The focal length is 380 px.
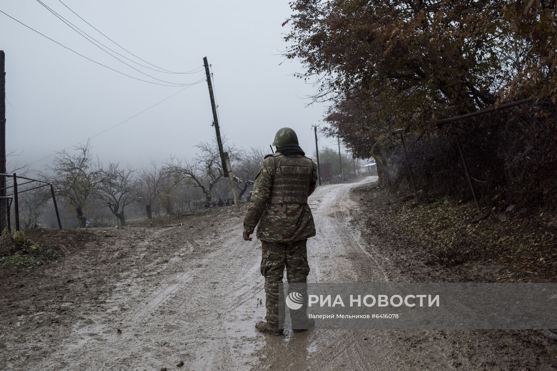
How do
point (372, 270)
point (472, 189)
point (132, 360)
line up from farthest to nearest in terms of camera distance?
point (472, 189) > point (372, 270) > point (132, 360)

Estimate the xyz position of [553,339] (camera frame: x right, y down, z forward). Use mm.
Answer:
(2346, 1318, 3240)

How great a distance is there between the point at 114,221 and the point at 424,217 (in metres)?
56.7

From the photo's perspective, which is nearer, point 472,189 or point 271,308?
point 271,308

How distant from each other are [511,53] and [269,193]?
7120 mm

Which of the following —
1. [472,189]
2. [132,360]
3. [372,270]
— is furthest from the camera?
[472,189]

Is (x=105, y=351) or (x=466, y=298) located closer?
(x=105, y=351)

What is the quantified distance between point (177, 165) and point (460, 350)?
1682 inches

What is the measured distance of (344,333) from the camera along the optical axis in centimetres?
388

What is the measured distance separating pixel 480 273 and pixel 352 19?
18.4ft

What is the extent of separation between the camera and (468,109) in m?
8.20

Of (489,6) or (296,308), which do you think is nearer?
(296,308)

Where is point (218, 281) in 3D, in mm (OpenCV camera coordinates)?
(-978, 1558, 6164)

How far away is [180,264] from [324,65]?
18.1ft

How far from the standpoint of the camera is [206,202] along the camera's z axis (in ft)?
113

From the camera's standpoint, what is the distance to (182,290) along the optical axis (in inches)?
224

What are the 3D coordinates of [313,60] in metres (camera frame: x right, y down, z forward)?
(0.86, -3.05, 9.29)

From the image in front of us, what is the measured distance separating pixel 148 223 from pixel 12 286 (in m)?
14.4

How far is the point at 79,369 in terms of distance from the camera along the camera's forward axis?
332 centimetres

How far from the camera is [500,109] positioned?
6.97 metres

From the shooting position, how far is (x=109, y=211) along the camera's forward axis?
6519 cm

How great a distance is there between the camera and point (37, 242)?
860 centimetres

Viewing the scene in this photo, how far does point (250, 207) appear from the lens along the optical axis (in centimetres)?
401
